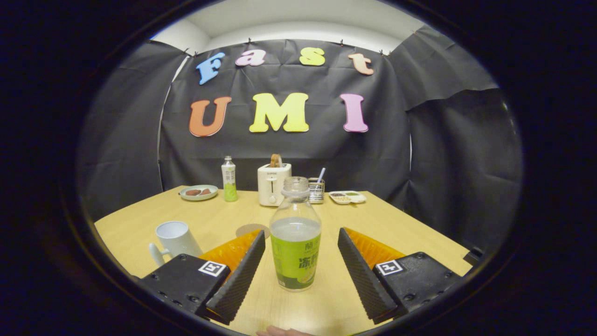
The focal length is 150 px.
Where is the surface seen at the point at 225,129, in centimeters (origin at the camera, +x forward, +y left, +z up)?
(76.8, 44.9, 27.5)

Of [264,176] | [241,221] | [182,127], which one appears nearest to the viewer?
[241,221]

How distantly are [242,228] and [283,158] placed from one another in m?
0.520

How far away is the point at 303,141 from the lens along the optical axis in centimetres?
81.4

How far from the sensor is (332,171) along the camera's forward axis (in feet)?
2.751

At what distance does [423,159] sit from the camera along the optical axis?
722 millimetres

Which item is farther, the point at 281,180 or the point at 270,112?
the point at 270,112

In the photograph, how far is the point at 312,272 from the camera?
155 millimetres

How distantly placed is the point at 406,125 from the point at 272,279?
1.151 m

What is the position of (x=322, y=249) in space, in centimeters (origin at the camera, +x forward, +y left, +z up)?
(28.6, -4.3, -19.9)

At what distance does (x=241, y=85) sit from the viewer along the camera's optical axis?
2.476ft

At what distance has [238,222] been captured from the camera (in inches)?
15.64

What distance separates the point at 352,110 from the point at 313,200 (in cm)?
66.2

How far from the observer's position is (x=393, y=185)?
2.809 feet

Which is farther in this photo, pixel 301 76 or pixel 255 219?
pixel 301 76

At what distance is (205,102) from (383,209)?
1.194 metres

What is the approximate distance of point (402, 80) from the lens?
0.720 metres

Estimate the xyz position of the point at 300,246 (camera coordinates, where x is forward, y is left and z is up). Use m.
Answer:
(0.134, 0.003, -0.087)

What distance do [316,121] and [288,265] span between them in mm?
815

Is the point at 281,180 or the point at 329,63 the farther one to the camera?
the point at 329,63

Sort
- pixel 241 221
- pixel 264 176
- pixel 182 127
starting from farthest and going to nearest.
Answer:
pixel 182 127
pixel 264 176
pixel 241 221

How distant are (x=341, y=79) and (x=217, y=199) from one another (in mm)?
1095

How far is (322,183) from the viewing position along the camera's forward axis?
592mm
